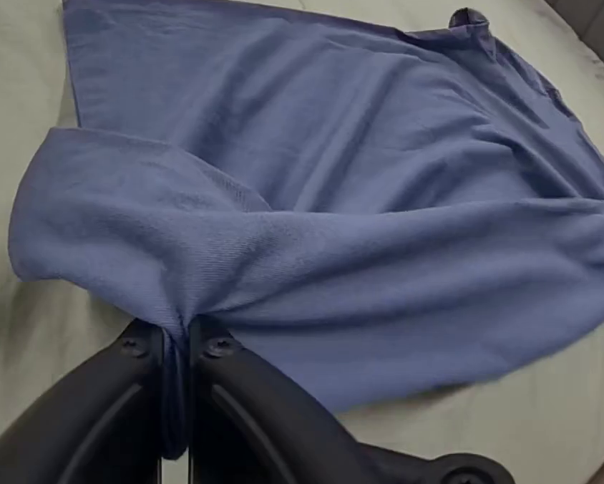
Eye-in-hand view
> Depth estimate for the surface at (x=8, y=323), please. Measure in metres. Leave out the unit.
0.142
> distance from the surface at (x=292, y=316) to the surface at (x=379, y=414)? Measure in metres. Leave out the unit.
0.078
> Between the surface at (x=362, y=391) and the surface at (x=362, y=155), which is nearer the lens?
surface at (x=362, y=391)
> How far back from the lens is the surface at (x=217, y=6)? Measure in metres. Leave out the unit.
0.292
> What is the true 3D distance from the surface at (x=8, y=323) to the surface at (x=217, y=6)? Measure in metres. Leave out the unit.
0.286
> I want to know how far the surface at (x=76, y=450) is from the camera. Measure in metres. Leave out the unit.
0.063
